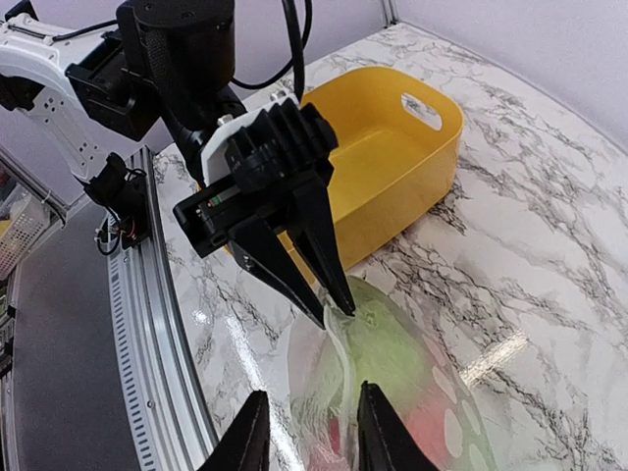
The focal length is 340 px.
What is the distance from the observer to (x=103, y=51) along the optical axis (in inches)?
8.35

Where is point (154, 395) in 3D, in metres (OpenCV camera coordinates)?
(-0.208, 0.224, 0.398)

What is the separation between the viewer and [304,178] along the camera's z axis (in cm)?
18.8

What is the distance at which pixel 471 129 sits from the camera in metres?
0.472

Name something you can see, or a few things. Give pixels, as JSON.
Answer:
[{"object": "zipper strip", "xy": [345, 377]}]

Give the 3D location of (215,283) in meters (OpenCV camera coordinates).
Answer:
(-0.129, 0.071, 0.469)

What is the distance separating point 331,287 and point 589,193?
1.356ft

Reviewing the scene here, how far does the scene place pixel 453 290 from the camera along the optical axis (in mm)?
356

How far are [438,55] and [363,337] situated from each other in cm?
64.2

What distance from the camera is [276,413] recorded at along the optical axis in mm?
344

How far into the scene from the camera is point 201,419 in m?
0.363

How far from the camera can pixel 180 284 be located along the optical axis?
0.489 metres

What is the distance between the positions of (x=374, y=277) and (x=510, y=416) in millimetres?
225

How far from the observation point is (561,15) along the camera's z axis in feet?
1.135

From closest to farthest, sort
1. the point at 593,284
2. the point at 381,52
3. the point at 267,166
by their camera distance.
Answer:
the point at 267,166 < the point at 593,284 < the point at 381,52

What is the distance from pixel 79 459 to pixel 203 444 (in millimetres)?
256

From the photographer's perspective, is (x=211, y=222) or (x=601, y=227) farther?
(x=601, y=227)

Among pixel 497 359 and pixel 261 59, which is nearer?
pixel 497 359
